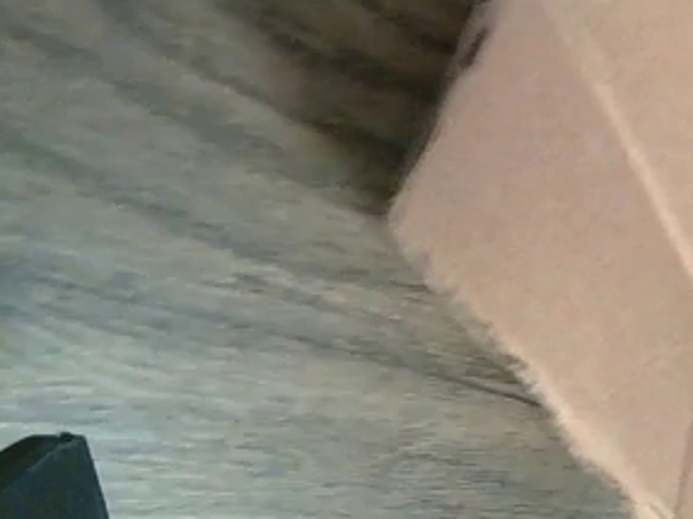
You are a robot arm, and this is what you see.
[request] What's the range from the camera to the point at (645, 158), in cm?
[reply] 18.5 cm
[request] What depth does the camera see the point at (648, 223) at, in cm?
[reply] 18.9 cm
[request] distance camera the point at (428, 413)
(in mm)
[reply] 167 mm
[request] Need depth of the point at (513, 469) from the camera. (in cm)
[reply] 18.4 cm
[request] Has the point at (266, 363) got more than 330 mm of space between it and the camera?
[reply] no
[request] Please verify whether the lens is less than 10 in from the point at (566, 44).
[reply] yes
